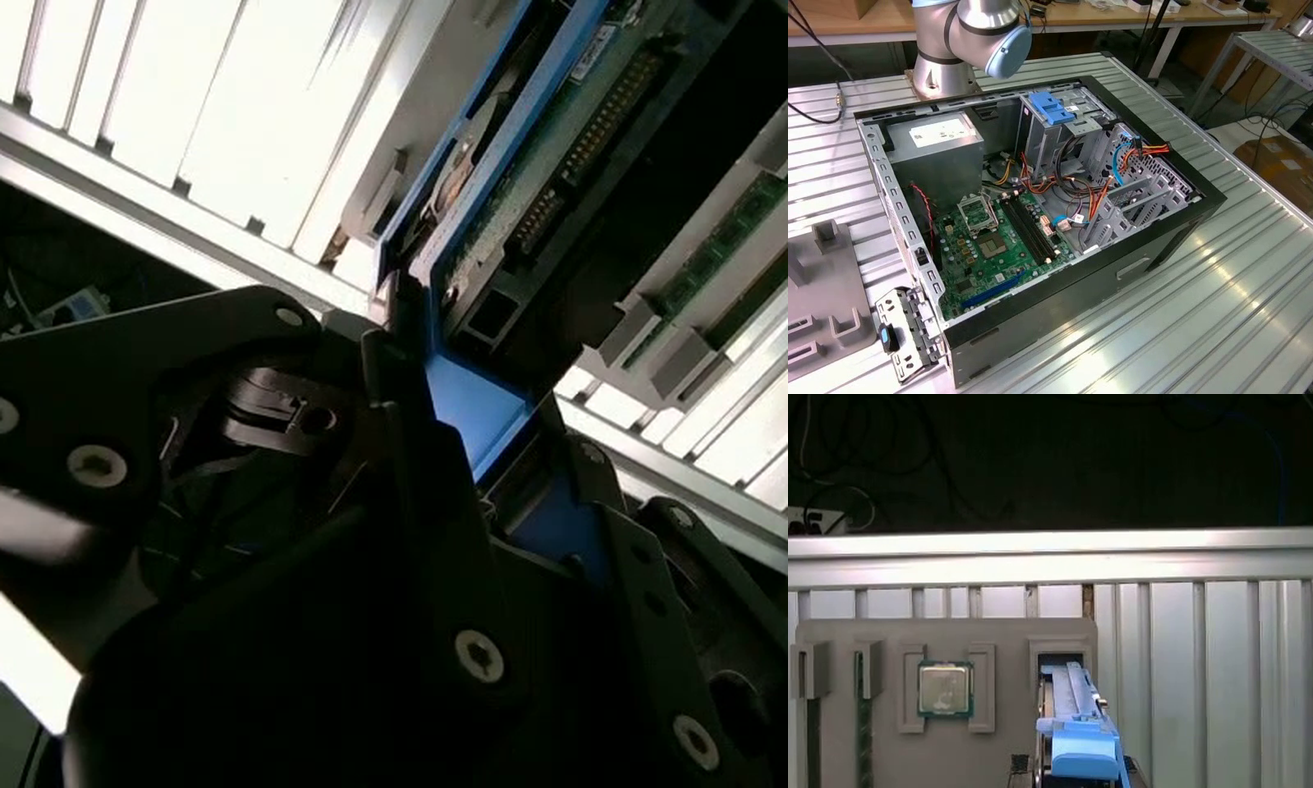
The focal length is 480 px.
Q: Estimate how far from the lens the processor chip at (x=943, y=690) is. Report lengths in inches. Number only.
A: 12
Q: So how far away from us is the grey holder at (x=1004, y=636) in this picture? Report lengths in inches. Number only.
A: 13
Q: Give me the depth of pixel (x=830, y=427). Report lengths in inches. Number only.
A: 45
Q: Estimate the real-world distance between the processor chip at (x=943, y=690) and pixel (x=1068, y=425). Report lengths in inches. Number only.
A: 38
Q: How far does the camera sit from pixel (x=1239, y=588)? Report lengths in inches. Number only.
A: 13
